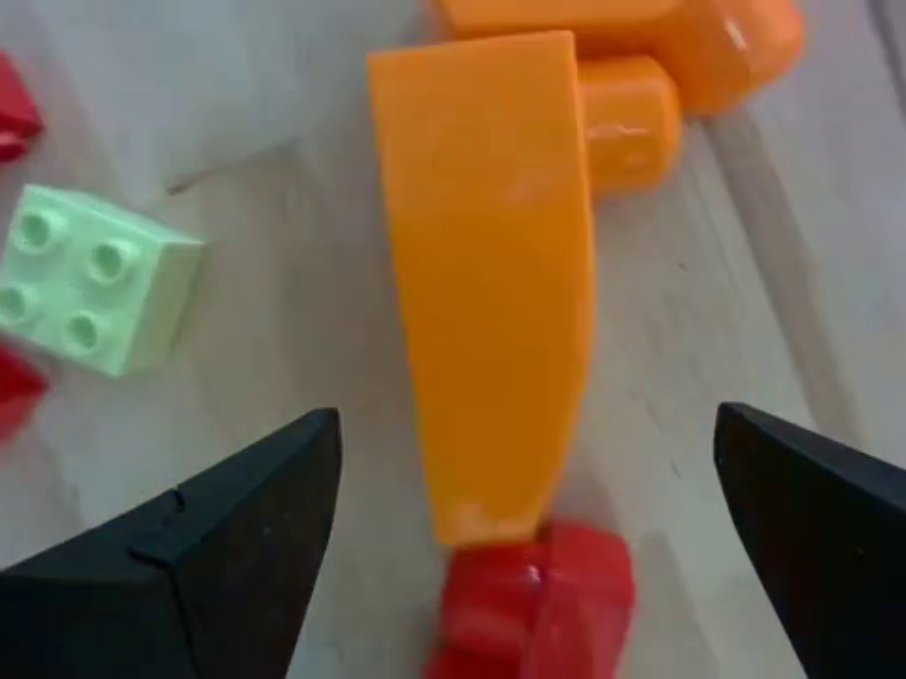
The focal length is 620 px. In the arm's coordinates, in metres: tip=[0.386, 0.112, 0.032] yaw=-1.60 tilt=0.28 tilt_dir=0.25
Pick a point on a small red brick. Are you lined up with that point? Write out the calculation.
Small red brick: at (535, 600)
Spot straight below the gripper: (543, 432)
Gap right in the image ≈ -0.001 m
Gap up in the image ≈ -0.037 m
Image right, in the arm's axes = (cos(yaw), sin(yaw)) = (cos(-1.60), sin(-1.60)) = (-0.029, -1.000)
Image up, in the arm's axes = (-sin(yaw), cos(yaw)) = (1.000, -0.029)
Move = gap right × image right + gap up × image up = -0.001 × (-0.029, -1.000) + (-0.037) × (1.000, -0.029) = (-0.037, 0.002) m
New position = tip + move = (0.386, 0.112) + (-0.037, 0.002) = (0.349, 0.114) m
Distance to move = √((-0.037)² + 0.002²) = 0.037 m
Lined up (within 0.02 m)? 0.037 ≥ 0.02, so no
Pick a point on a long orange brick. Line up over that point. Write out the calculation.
Long orange brick: at (493, 283)
Spot straight below the gripper: (543, 432)
Gap right in the image ≈ -0.009 m
Gap up in the image ≈ 0.028 m
Image right, in the arm's axes = (cos(yaw), sin(yaw)) = (cos(-1.60), sin(-1.60)) = (-0.029, -1.000)
Image up, in the arm's axes = (-sin(yaw), cos(yaw)) = (1.000, -0.029)
Move = gap right × image right + gap up × image up = -0.009 × (-0.029, -1.000) + 0.028 × (1.000, -0.029) = (0.028, 0.008) m
New position = tip + move = (0.386, 0.112) + (0.028, 0.008) = (0.414, 0.120) m
Distance to move = √(0.028² + 0.008²) = 0.029 m
Lined up before moving (within 0.02 m)? 0.029 ≥ 0.02, so no
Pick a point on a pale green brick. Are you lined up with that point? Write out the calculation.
Pale green brick: at (87, 280)
Spot straight below the gripper: (543, 432)
Gap right in the image ≈ -0.095 m
Gap up in the image ≈ 0.028 m
Image right, in the arm's axes = (cos(yaw), sin(yaw)) = (cos(-1.60), sin(-1.60)) = (-0.029, -1.000)
Image up, in the arm's axes = (-sin(yaw), cos(yaw)) = (1.000, -0.029)
Move = gap right × image right + gap up × image up = -0.095 × (-0.029, -1.000) + 0.028 × (1.000, -0.029) = (0.031, 0.094) m
New position = tip + move = (0.386, 0.112) + (0.031, 0.094) = (0.417, 0.206) m
Distance to move = √(0.031² + 0.094²) = 0.099 m
Lined up (within 0.02 m)? 0.099 ≥ 0.02, so no
